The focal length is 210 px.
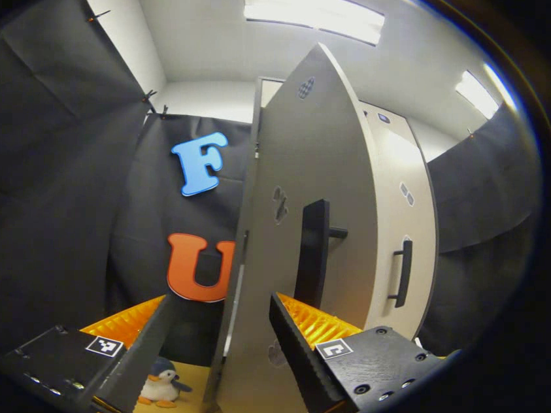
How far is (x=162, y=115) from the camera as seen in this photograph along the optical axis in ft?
2.774

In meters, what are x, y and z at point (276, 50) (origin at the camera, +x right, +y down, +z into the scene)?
(0.103, -1.459, 1.285)

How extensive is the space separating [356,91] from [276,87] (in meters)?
1.705

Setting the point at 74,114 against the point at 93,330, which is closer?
the point at 93,330

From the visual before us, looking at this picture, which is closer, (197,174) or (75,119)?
(75,119)

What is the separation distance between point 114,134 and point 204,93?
1.341 m

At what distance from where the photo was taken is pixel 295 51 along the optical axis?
1.280 metres

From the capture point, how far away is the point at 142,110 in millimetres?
709

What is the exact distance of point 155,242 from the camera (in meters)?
0.676

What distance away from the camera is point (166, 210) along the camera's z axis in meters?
0.751

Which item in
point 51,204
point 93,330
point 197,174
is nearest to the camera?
point 93,330

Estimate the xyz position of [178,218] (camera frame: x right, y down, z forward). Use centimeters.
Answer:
(-38.5, 5.7, 77.1)

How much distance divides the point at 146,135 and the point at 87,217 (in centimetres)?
52.3

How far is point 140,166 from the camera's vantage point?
71.2 cm

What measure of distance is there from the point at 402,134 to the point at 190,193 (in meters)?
0.822

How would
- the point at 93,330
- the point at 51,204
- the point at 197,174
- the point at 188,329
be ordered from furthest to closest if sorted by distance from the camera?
the point at 197,174
the point at 188,329
the point at 51,204
the point at 93,330

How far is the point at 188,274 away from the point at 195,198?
1.161 ft

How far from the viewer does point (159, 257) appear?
0.667 m

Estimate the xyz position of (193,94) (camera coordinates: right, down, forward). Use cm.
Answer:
(-68.2, -116.8, 153.8)

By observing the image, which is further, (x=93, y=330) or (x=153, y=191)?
(x=153, y=191)

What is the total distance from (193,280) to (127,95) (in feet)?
2.907

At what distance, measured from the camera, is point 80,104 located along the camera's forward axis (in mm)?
327

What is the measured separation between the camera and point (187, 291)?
67.7 centimetres
